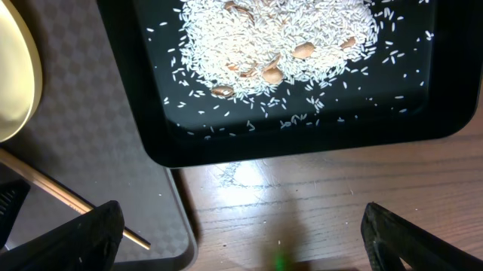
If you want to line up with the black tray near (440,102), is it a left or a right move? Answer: Right.
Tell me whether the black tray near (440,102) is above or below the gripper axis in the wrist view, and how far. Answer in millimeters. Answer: 9 mm up.
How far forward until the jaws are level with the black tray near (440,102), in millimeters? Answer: 131 mm.
